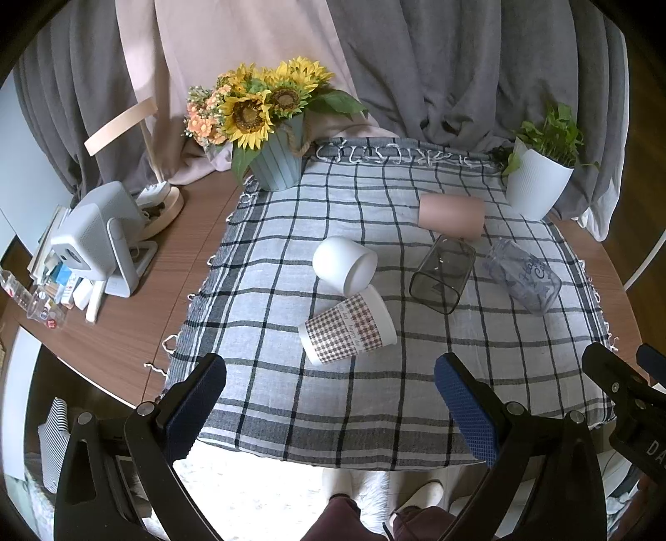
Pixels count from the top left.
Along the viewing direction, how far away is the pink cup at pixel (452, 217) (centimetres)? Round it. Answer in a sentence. Measured from the camera, the pink cup at pixel (452, 217) is 36 centimetres away.
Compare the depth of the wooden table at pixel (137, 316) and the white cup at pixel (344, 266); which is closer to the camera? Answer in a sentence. Depth-wise, of the wooden table at pixel (137, 316) and the white cup at pixel (344, 266), the nearer is the white cup.
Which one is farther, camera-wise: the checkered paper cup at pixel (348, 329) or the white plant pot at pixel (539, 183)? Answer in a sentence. Between the checkered paper cup at pixel (348, 329) and the white plant pot at pixel (539, 183), the object deeper in the scene is the white plant pot.
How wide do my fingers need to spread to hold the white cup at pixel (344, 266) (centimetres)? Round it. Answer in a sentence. The estimated width of the white cup at pixel (344, 266) is 8 centimetres.
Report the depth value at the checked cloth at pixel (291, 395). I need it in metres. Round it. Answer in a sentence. In camera coordinates, the checked cloth at pixel (291, 395) has a depth of 0.27 metres.
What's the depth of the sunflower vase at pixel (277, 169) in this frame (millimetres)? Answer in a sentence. The sunflower vase at pixel (277, 169) sits 462 millimetres from the camera.
